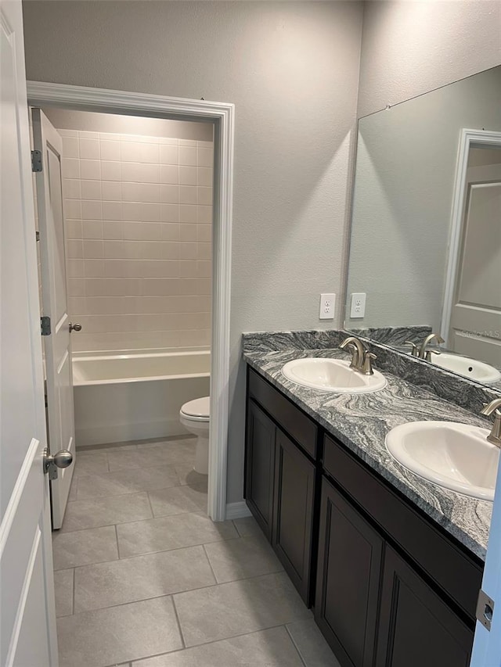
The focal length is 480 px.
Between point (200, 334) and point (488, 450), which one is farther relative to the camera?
point (200, 334)

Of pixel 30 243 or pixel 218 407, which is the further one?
pixel 218 407

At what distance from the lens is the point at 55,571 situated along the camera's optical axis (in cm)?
214

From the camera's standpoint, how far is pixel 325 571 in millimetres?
1695

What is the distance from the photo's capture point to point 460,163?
1773 mm

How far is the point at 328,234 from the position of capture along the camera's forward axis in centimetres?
244

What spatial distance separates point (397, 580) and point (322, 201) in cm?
172

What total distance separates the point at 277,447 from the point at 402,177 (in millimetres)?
1304

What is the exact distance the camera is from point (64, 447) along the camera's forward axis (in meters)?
2.67

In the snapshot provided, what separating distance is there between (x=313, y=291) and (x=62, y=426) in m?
1.51

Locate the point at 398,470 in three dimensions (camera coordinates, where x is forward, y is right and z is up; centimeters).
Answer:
(126, 38, -36)

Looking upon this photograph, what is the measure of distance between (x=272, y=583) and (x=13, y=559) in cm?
155

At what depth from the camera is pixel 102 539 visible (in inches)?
94.0

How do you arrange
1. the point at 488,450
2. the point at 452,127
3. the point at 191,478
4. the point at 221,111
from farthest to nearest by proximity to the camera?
the point at 191,478, the point at 221,111, the point at 452,127, the point at 488,450

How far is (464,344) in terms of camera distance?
1793mm

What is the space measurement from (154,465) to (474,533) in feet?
8.09

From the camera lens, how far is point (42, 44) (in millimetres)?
1923

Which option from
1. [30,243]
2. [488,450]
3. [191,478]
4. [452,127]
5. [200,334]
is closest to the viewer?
[30,243]

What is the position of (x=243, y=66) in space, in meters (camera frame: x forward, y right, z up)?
(2.16, -0.03, 1.19)

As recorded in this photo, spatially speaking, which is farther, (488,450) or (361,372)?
(361,372)

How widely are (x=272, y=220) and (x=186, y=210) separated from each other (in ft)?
5.84

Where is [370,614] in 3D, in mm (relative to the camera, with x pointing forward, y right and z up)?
(1387, 345, -806)

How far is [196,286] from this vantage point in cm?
407
